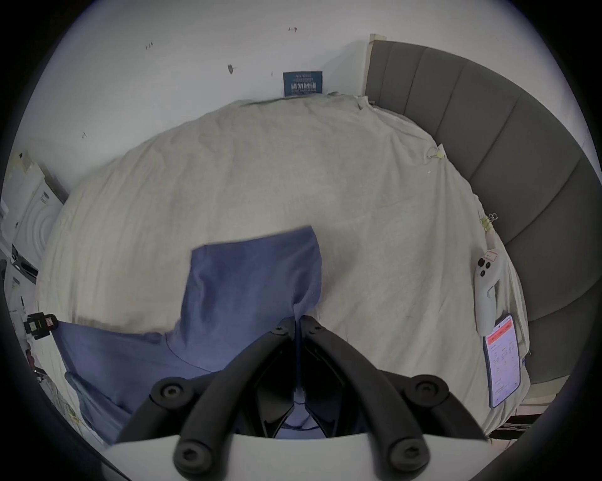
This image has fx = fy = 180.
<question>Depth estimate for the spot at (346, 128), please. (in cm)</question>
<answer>37.8 cm.</answer>
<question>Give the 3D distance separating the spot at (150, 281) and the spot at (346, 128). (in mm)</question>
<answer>516 mm.</answer>
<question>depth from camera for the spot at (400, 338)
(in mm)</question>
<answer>170 mm.</answer>
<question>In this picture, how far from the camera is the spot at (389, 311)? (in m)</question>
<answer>0.186 m.</answer>
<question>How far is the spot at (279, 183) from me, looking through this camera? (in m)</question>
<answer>0.288 m.</answer>
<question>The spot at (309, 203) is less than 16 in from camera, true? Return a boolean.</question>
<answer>True</answer>
